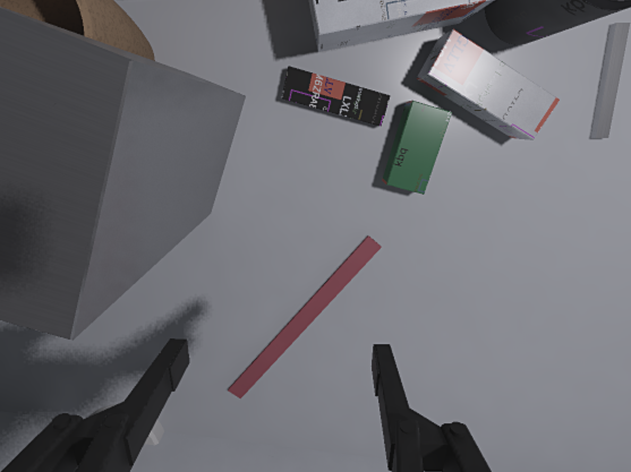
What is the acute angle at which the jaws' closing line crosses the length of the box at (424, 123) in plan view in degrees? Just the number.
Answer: 77
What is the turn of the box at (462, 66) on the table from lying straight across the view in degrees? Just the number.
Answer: 28
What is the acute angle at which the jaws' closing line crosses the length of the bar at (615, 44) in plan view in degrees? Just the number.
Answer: 87
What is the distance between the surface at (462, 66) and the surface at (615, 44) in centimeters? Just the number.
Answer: 14.9
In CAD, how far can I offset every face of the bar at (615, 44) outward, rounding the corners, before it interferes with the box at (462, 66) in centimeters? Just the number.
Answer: 5.8
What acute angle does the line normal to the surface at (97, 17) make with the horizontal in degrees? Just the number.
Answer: 1
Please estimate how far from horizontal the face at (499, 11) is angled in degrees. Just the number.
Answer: 90
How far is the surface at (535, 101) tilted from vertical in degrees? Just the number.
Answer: 90
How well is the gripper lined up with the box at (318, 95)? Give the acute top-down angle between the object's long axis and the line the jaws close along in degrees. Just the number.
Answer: 13
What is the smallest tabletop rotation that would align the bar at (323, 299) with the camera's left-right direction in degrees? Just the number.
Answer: 50
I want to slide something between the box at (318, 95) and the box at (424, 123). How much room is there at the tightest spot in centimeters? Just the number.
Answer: 1.7
